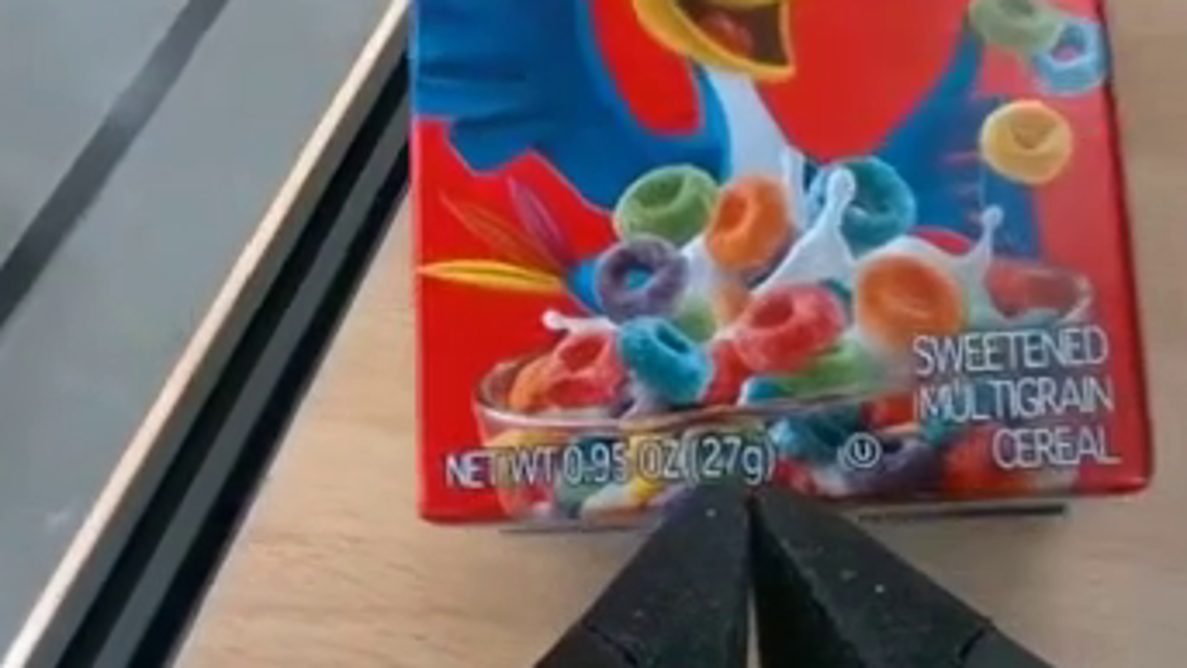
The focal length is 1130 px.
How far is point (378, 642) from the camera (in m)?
0.15
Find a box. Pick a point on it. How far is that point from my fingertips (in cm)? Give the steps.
Where the fingertips would meet: at (750, 528), depth ~ 11.0 cm
Box: at (769, 233), depth ~ 12.1 cm
Forward = object depth - fingertip depth = 12.1 - 11.0 = 1.1 cm
Right of the fingertips ~ 0.3 cm
Down from the fingertips ~ -3.0 cm
Straight-line distance = sqrt(forward**2 + right**2 + down**2) = sqrt(1.1**2 + 0.3**2 + (-3.0)**2) = 3.2 cm
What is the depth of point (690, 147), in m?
0.12
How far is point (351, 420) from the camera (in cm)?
16.8
